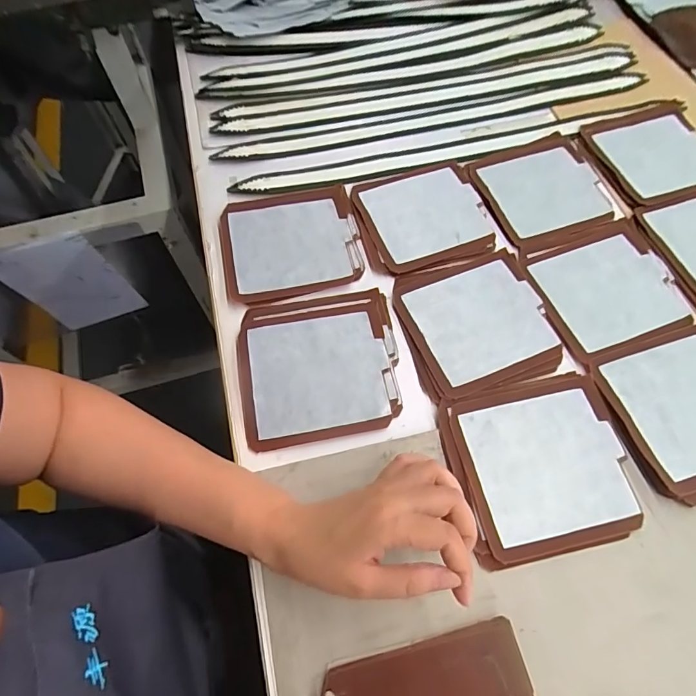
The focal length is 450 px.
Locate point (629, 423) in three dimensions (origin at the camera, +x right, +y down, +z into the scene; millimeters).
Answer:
(237, 63, 376)

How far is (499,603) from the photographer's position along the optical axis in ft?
1.074

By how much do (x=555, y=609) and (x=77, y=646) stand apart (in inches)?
12.04

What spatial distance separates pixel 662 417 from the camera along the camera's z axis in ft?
1.250

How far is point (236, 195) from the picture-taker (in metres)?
0.496

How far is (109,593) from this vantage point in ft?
0.816

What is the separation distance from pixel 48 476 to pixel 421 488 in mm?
272

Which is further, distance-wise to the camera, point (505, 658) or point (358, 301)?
point (358, 301)

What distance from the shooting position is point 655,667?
0.306 metres

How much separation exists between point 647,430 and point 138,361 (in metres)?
0.961

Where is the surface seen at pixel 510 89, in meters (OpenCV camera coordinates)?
(0.203, -0.323, 0.557)

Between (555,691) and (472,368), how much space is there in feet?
0.783

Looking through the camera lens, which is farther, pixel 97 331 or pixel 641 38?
pixel 97 331

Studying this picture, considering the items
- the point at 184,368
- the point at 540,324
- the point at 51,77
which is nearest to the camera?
the point at 540,324

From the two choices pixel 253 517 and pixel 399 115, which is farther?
pixel 399 115

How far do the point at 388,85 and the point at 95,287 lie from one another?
21.20 inches

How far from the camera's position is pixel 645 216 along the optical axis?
0.471 metres

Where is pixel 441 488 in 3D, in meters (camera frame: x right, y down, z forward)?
(0.065, 0.098, 0.310)

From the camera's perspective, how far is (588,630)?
319 mm

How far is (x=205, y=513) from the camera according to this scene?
0.320 meters

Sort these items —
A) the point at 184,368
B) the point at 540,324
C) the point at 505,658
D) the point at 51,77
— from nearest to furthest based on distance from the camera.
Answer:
the point at 505,658 → the point at 540,324 → the point at 51,77 → the point at 184,368

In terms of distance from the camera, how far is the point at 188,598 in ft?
1.283

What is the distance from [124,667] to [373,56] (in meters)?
0.679
